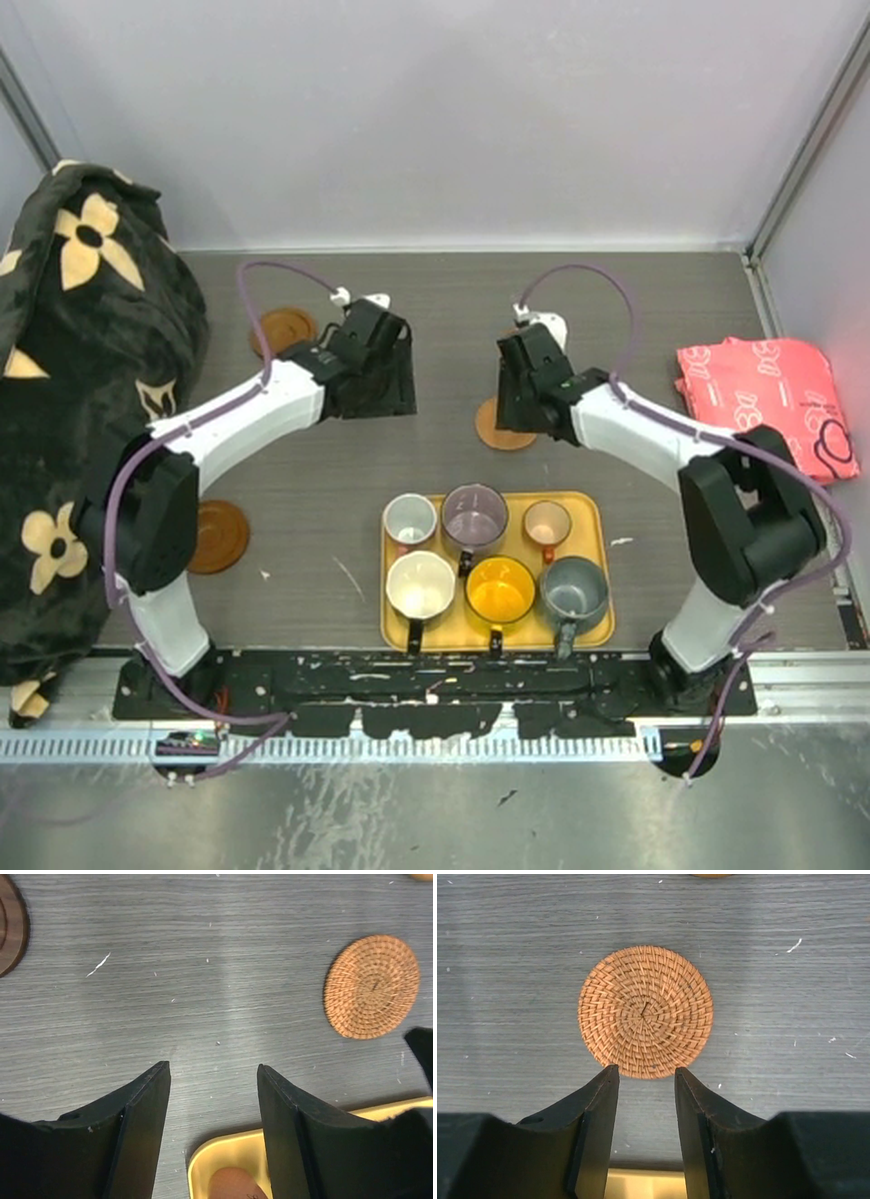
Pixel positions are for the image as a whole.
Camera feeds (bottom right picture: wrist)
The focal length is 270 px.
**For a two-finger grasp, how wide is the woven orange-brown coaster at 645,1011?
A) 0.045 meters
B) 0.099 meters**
B

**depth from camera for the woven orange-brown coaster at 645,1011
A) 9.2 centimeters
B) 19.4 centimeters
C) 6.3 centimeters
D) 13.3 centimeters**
B

